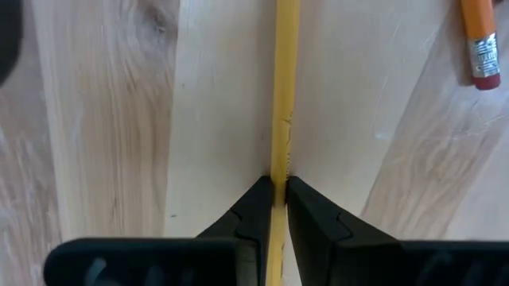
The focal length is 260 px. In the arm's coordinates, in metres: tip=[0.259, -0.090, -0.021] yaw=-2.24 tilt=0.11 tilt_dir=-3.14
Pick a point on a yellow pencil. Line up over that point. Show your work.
Yellow pencil: at (284, 87)
Going straight down, the gripper lands at: (280, 190)
Error right in the picture ≈ -0.002 m
Error up in the picture ≈ 0.046 m
Picture right, in the arm's axes = (cos(yaw), sin(yaw)) = (cos(-2.24), sin(-2.24)) = (-0.620, -0.784)
Picture up, in the arm's axes = (-sin(yaw), cos(yaw)) = (0.784, -0.620)
Move = error right × picture right + error up × picture up = -0.002 × (-0.620, -0.784) + 0.046 × (0.784, -0.620) = (0.037, -0.027) m
New position = tip + move = (0.259, -0.090) + (0.037, -0.027) = (0.296, -0.117) m
Length of the move = √(0.037² + (-0.027)²) = 0.046 m
Lined up before the move (within 0.02 m)? 0.046 ≥ 0.02, so no
